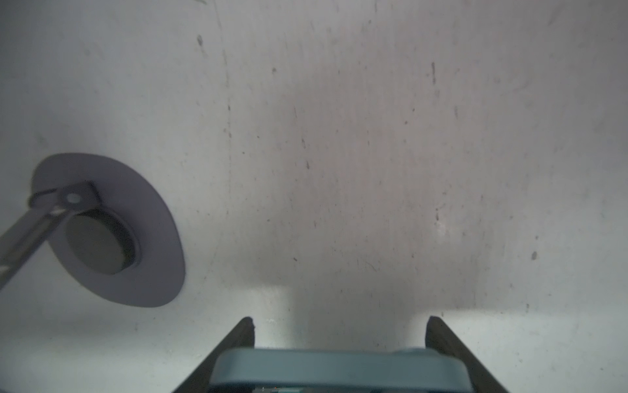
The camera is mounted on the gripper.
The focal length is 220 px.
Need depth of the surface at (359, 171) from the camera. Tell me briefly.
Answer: 3.5 inches from the camera.
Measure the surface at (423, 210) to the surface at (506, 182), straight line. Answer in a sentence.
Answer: I'd say 1.3 inches.
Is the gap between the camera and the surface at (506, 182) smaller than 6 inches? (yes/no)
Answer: yes
